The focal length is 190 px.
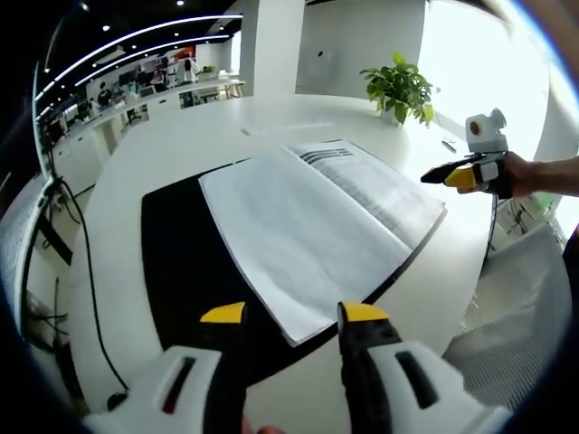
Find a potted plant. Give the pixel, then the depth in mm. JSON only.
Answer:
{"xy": [400, 88], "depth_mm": 589}

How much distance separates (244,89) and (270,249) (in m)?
3.083

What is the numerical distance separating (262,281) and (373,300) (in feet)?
0.376

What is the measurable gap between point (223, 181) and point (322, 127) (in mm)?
379

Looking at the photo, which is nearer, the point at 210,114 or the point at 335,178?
the point at 335,178

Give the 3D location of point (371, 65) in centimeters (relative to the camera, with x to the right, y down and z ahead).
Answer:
(109.5, -210.5, 185.7)

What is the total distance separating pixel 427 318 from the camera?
15.1cm

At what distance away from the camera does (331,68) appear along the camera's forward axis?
2350 mm

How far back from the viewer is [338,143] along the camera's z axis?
1.424ft

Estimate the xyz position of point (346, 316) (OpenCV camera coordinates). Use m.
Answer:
(0.028, 0.052, 0.088)

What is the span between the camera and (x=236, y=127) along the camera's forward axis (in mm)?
485

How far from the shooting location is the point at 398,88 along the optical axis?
595mm

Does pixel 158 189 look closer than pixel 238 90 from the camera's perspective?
Yes

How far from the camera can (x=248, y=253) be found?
202 millimetres

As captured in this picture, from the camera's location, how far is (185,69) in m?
2.678

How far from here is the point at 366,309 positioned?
91 mm

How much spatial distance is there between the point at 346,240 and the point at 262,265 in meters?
0.103

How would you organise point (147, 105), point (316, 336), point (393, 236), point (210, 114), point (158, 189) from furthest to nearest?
point (147, 105) > point (210, 114) > point (158, 189) > point (393, 236) > point (316, 336)
